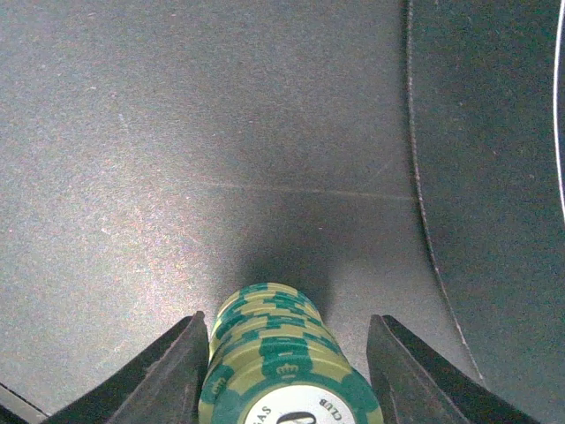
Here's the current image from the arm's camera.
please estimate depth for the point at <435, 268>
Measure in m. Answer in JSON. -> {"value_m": 0.119}
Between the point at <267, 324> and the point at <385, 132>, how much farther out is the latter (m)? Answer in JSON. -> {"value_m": 0.024}
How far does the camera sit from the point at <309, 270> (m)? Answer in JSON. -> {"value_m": 0.120}
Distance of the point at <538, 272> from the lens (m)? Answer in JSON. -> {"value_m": 0.119}
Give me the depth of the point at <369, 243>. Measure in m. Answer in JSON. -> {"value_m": 0.118}
